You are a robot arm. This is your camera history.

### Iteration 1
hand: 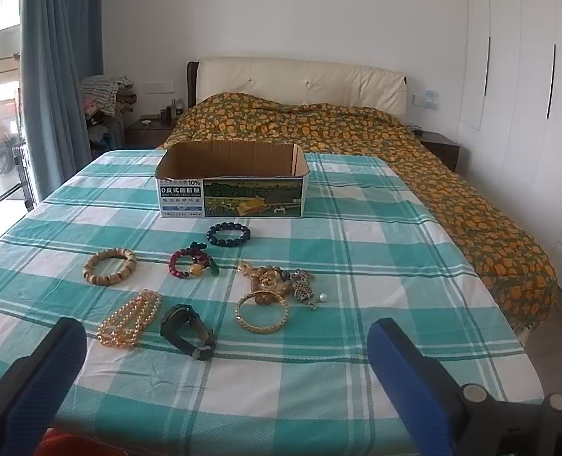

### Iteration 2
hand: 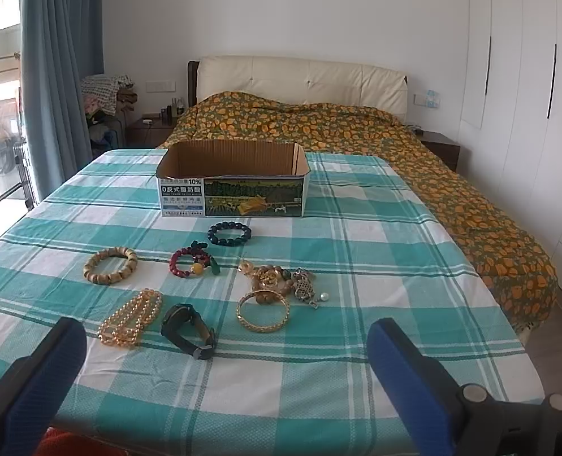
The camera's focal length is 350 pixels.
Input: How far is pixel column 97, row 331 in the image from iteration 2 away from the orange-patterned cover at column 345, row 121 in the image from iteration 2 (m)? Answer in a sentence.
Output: The actual distance between pixel column 97, row 331 in the image from iteration 2 and the orange-patterned cover at column 345, row 121 in the image from iteration 2 is close to 2.30 meters.
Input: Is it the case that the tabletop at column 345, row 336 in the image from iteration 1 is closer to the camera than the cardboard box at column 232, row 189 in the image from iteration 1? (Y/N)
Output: Y.
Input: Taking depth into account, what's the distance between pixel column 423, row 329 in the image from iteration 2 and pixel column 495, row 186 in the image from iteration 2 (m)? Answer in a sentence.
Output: The straight-line distance between pixel column 423, row 329 in the image from iteration 2 and pixel column 495, row 186 in the image from iteration 2 is 2.45 meters.
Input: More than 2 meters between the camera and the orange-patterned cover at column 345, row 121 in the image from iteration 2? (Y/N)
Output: Y.
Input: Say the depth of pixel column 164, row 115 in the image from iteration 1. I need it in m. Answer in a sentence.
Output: Pixel column 164, row 115 in the image from iteration 1 sits 2.67 meters from the camera.
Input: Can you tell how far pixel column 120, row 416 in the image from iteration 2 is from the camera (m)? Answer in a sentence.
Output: The estimated depth of pixel column 120, row 416 in the image from iteration 2 from the camera is 0.28 meters.
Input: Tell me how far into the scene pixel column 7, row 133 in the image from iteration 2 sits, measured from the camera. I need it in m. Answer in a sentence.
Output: Pixel column 7, row 133 in the image from iteration 2 appears at a camera distance of 1.85 meters.
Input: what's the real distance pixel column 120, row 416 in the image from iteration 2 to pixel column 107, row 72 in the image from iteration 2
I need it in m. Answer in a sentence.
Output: distance from pixel column 120, row 416 in the image from iteration 2 to pixel column 107, row 72 in the image from iteration 2 is roughly 3.01 meters
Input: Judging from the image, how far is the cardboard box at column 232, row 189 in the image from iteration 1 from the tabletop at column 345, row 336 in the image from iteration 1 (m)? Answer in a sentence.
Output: The real-world distance between the cardboard box at column 232, row 189 in the image from iteration 1 and the tabletop at column 345, row 336 in the image from iteration 1 is approximately 0.34 meters.
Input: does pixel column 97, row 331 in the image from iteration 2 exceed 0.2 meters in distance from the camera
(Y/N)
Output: Y.
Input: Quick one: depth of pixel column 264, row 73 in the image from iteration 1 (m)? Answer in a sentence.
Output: Pixel column 264, row 73 in the image from iteration 1 sits 2.43 meters from the camera.
